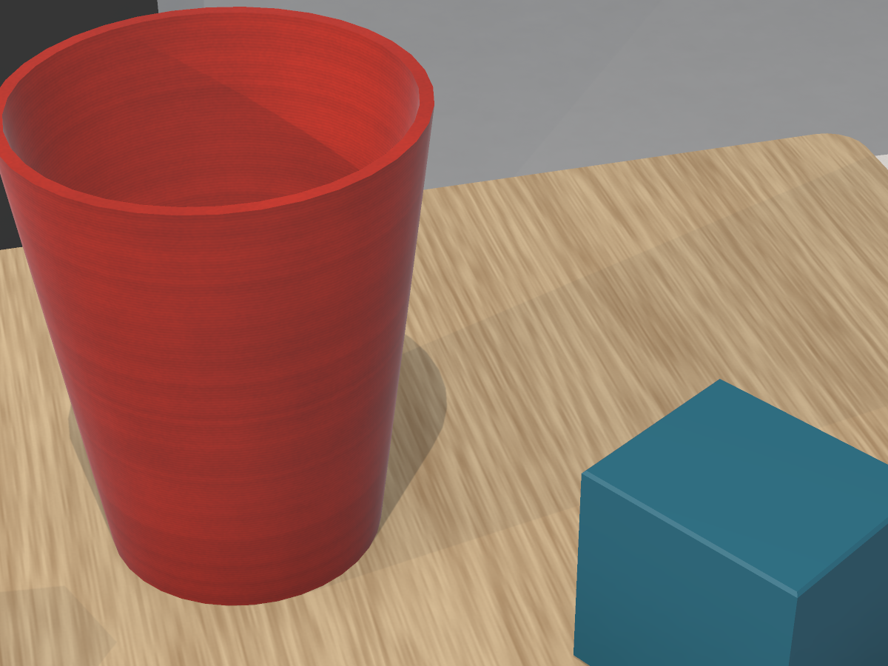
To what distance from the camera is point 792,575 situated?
1.167 feet

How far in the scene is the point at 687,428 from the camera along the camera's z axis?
1.288 ft

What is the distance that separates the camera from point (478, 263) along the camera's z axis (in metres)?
0.541

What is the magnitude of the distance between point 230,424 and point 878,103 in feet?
6.985

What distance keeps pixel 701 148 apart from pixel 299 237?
199.7 cm

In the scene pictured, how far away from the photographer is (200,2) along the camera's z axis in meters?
2.671

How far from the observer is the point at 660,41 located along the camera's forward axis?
2.562 m

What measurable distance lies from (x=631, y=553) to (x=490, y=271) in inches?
6.67

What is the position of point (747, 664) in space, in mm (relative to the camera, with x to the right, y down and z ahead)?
(59, 64, 370)

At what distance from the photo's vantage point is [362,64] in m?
0.416

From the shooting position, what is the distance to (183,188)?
44.0 cm

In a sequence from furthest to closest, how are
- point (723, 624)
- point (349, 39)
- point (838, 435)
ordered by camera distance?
1. point (838, 435)
2. point (349, 39)
3. point (723, 624)

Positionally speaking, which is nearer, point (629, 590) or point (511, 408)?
point (629, 590)

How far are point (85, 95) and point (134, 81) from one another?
13mm

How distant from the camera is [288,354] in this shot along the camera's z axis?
37.9 centimetres

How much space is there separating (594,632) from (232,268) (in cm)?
11.1

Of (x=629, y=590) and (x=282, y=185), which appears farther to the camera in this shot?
(x=282, y=185)

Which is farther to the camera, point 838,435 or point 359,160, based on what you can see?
point 838,435

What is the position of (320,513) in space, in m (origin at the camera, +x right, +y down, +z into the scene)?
(-0.027, 0.039, 0.414)

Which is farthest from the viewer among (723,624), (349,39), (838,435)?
(838,435)

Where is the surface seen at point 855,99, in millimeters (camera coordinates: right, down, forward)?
(521, -296, 2420)

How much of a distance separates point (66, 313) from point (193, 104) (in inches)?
2.80

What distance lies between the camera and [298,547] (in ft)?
1.368
